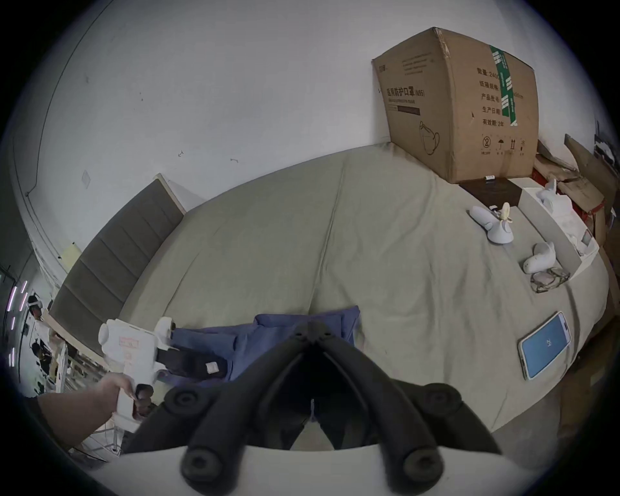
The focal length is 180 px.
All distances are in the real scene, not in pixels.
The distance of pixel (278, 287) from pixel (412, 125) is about 78.8 cm.
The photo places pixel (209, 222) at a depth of 80.4 cm.
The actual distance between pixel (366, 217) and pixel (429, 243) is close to 17.5 cm.
